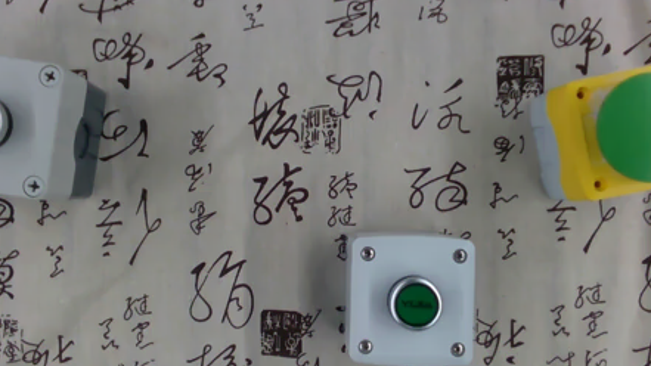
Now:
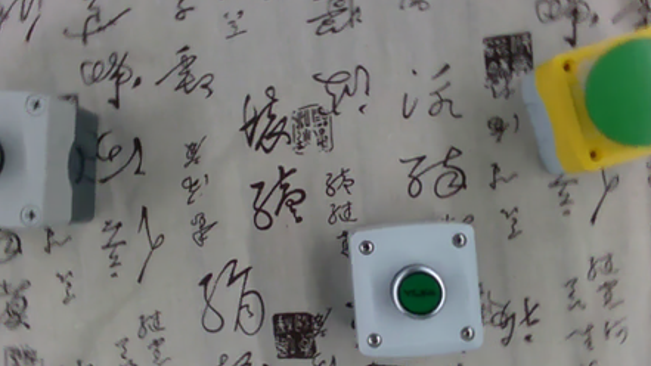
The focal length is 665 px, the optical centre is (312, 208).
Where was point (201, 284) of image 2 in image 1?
[193, 272]
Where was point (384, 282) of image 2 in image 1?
[382, 290]
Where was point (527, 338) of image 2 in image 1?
[509, 360]
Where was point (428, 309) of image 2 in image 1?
[424, 321]
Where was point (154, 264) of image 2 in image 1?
[148, 248]
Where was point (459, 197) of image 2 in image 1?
[459, 212]
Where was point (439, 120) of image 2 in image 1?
[446, 133]
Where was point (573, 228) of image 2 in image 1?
[566, 254]
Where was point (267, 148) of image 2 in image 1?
[274, 144]
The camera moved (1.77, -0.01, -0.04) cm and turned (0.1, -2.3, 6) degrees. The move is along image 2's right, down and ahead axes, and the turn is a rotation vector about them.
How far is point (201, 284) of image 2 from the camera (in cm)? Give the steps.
Same point in image 1: (193, 272)
Lens distortion: small
Corrected for the turn = (193, 272) rotated by (-0.1, 2.3, -6) degrees = (228, 283)
Disparity in x = 228 - 201 = 27 px
Pixels from centre = 228 - 312 = -84 px
Depth = (focal length * move right - pixels from centre * move ahead) / disparity = (665 * 1.77 - (-84) * (-0.04)) / 27 = (1177.05 - 3.36) / 27 = 1173.69 / 27 = 43.5 cm
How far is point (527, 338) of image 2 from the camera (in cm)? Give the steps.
Same point in image 1: (509, 360)
Lens distortion: small
Corrected for the turn = (509, 360) rotated by (-0.1, 2.3, -6) degrees = (554, 340)
Disparity in x = 554 - 527 = 27 px
Pixels from centre = 554 - 312 = 242 px
Depth = (focal length * move right - pixels from centre * move ahead) / disparity = (665 * 1.77 - 242 * (-0.04)) / 27 = (1177.05 - (-9.68)) / 27 = 1186.73 / 27 = 44.0 cm
